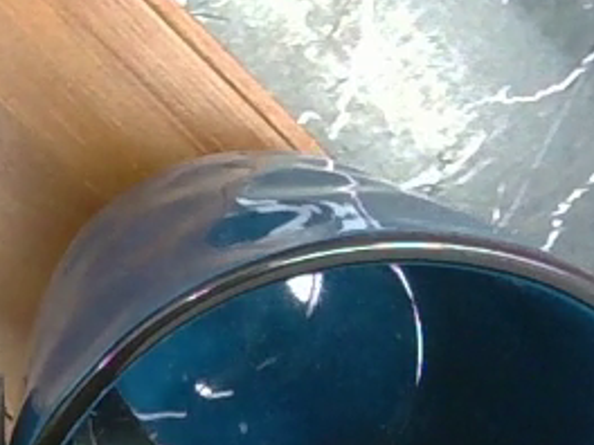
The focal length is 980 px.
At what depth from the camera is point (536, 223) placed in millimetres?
271

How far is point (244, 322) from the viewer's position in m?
0.193

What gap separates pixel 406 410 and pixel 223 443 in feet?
0.116

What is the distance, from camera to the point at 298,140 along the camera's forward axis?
0.225 metres

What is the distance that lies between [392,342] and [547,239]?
0.300ft

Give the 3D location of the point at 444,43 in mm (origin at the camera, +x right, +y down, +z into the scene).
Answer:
(34, -43, 254)

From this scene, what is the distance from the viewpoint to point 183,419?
190 mm

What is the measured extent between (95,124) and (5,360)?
2.38 inches

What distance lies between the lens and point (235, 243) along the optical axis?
0.119 metres

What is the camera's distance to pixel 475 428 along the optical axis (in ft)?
0.586

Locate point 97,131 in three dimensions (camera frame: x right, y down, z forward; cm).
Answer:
(-4.4, -2.0, 21.4)

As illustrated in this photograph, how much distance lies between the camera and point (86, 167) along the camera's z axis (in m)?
0.216

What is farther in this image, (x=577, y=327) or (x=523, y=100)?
(x=523, y=100)

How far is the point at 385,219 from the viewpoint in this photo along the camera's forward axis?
119 millimetres

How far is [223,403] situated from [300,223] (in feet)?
0.276

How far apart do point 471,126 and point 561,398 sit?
0.116 meters

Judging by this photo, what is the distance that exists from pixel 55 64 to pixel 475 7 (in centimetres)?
10.5

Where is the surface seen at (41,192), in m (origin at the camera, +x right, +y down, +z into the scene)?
(-0.057, -0.007, 0.215)

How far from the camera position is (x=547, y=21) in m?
0.258
